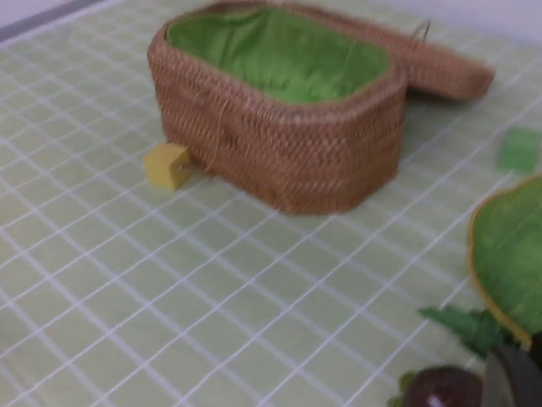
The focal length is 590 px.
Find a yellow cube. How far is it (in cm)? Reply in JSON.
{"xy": [167, 157], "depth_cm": 59.1}
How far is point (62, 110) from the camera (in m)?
0.730
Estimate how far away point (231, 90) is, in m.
0.516
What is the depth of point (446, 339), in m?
0.469
